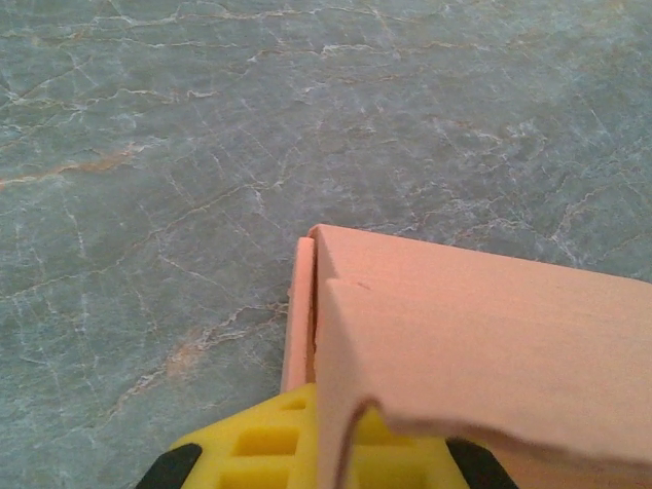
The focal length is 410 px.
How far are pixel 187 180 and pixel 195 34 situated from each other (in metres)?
0.11

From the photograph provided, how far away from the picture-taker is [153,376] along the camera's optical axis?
0.15 meters

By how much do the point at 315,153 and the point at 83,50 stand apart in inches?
5.37

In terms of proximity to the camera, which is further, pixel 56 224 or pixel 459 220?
pixel 459 220

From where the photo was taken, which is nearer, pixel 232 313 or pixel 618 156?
pixel 232 313

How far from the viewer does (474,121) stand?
26.4 cm

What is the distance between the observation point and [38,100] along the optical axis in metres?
0.19

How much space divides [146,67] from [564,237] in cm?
25.5

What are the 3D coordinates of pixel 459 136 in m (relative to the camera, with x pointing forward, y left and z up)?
(0.254, -0.083, 0.068)

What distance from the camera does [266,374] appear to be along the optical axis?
0.16 meters

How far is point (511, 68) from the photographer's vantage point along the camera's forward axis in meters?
0.30

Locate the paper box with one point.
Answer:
[479, 347]

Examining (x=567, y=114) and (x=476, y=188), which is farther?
(x=567, y=114)

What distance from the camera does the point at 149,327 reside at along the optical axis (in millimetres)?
159

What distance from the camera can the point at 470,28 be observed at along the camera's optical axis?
0.32 meters

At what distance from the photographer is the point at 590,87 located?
316 mm

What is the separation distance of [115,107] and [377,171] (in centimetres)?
14.0

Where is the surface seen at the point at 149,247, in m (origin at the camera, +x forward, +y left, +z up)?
(0.174, 0.076, -0.001)
